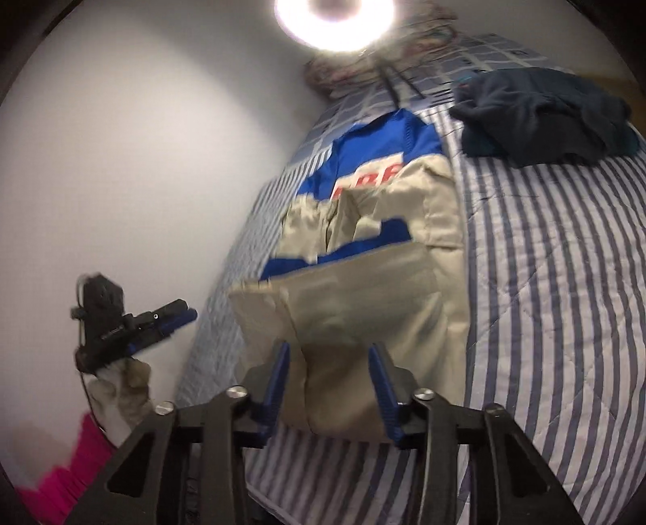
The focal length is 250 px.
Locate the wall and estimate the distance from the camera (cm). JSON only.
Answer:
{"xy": [141, 161], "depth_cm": 46.3}

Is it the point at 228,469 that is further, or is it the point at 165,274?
the point at 165,274

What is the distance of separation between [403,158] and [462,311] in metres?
0.264

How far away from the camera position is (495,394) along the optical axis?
0.442 ft

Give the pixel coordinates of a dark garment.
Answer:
[544, 117]

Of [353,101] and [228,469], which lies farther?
[353,101]

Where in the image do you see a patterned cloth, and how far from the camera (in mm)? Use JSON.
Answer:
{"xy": [363, 68], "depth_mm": 752}

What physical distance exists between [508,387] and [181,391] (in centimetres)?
59.1

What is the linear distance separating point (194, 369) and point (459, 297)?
0.509 metres

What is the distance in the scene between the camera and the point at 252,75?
2.203 ft

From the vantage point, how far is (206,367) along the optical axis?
16.93 inches

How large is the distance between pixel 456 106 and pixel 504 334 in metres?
0.282

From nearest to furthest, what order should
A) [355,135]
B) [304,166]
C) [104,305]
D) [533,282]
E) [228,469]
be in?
[228,469]
[533,282]
[104,305]
[355,135]
[304,166]

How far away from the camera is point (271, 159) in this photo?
0.760 meters

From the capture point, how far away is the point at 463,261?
0.209m

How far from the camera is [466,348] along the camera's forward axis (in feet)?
0.555

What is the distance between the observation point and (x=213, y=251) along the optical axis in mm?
630

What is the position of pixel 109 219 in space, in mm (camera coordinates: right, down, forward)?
(-493, -142, 420)

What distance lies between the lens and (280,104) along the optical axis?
0.774 m

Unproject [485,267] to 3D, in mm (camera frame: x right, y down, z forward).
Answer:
(149, -11, 189)
